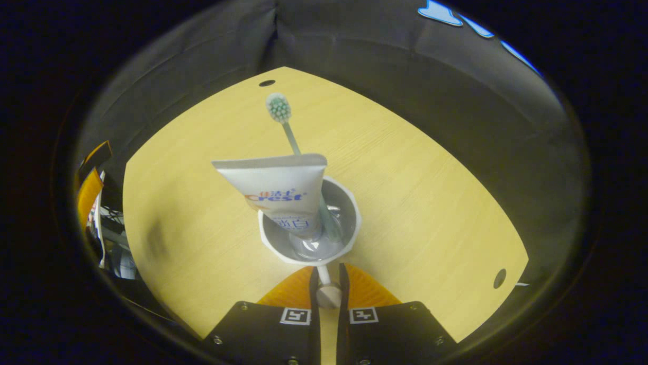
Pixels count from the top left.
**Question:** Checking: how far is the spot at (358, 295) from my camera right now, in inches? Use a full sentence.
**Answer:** In camera coordinates, the spot at (358, 295) has a depth of 3.1 inches.

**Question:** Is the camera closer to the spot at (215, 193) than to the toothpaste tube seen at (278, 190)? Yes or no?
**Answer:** No.

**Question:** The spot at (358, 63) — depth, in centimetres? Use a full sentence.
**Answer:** The spot at (358, 63) has a depth from the camera of 39.1 centimetres.

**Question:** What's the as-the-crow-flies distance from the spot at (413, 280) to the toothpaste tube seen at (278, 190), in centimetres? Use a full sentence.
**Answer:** From the spot at (413, 280) to the toothpaste tube seen at (278, 190) it is 24.6 centimetres.

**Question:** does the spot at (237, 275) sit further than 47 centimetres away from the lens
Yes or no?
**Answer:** No.

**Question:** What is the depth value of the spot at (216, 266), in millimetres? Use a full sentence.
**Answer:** The depth of the spot at (216, 266) is 193 millimetres.

